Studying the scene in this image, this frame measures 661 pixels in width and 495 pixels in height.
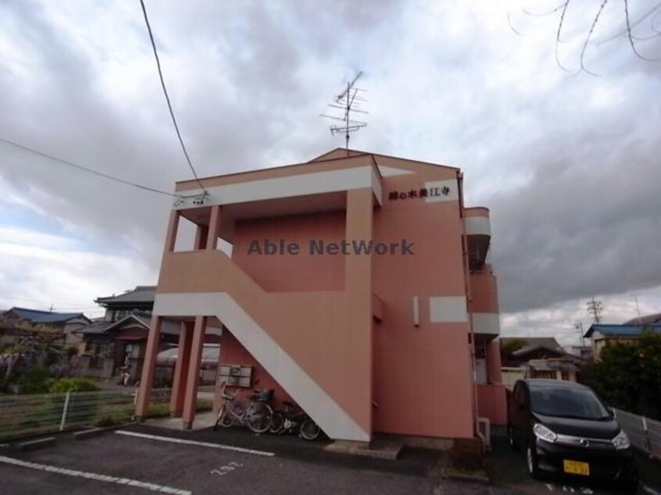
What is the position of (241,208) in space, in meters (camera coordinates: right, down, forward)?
(-2.23, -0.97, 9.34)

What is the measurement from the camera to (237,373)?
909cm

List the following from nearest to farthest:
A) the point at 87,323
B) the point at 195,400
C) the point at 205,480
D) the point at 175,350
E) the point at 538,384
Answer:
the point at 205,480
the point at 538,384
the point at 195,400
the point at 175,350
the point at 87,323

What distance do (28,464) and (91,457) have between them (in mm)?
768

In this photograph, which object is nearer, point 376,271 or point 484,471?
point 484,471

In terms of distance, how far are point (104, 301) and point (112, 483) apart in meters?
25.8

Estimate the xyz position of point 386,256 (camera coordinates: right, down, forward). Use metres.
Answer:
(1.30, 0.21, 8.66)

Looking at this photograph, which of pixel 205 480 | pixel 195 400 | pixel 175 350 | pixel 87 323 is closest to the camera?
pixel 205 480

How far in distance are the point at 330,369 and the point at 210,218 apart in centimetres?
499

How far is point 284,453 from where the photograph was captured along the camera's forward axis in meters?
6.35

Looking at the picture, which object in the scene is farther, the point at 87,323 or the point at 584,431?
the point at 87,323

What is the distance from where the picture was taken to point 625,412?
28.0 ft

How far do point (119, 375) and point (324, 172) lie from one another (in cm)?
1883

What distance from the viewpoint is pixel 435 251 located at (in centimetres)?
831

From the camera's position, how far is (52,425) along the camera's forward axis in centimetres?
677

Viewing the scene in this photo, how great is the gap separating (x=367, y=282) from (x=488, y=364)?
611cm

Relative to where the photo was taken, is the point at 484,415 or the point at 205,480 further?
the point at 484,415

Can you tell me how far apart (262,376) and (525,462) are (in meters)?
5.68

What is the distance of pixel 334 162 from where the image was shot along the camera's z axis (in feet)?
27.0

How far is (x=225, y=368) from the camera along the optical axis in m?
9.23

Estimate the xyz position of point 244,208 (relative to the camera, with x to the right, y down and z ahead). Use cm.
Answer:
(-215, -97, 934)

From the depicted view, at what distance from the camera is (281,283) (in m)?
9.43

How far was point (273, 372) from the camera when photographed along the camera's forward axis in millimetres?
7223
